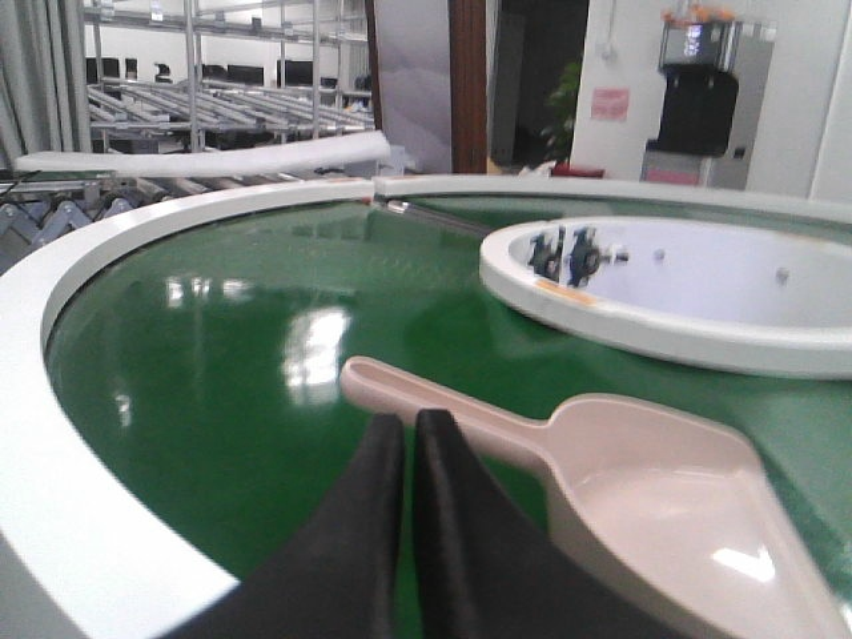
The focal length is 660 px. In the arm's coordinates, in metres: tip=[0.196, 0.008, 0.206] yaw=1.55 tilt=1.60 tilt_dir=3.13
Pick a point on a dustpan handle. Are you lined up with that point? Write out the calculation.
Dustpan handle: at (493, 420)
Where the gripper would land if lowered straight down: below the image
Offset right in the image ≈ 0.057 m
Offset up in the image ≈ 0.224 m
Image right, in the arm's axes = (cos(yaw), sin(yaw)) = (cos(1.55), sin(1.55)) = (0.021, 1.000)
Image up, in the arm's axes = (-sin(yaw), cos(yaw)) = (-1.000, 0.021)
Move = offset right × image right + offset up × image up = 0.057 × (0.021, 1.000) + 0.224 × (-1.000, 0.021) = (-0.223, 0.062) m
New position = tip + move = (0.196, 0.008) + (-0.223, 0.062) = (-0.027, 0.070) m
Distance to move = √((-0.223)² + 0.062²) = 0.231 m
Lined up (within 0.02 m)? 0.231 ≥ 0.02, so no
